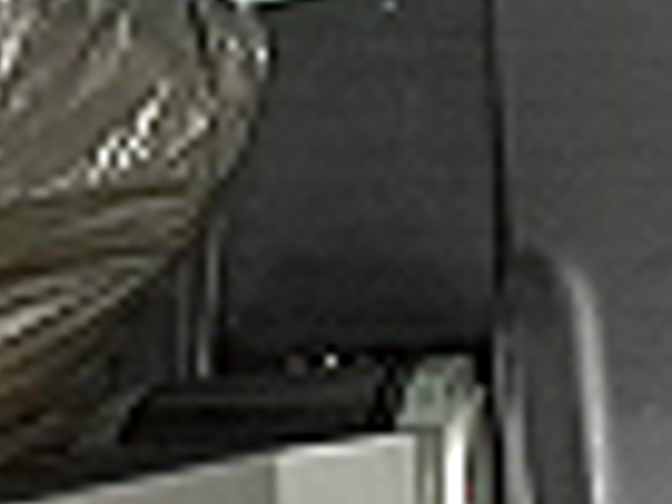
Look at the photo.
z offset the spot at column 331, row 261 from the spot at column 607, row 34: 0.075 m
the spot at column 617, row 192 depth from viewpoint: 0.411 m
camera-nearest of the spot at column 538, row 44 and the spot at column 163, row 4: The spot at column 163, row 4
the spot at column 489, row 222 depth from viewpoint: 0.472 m
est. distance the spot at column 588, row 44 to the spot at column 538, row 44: 0.025 m
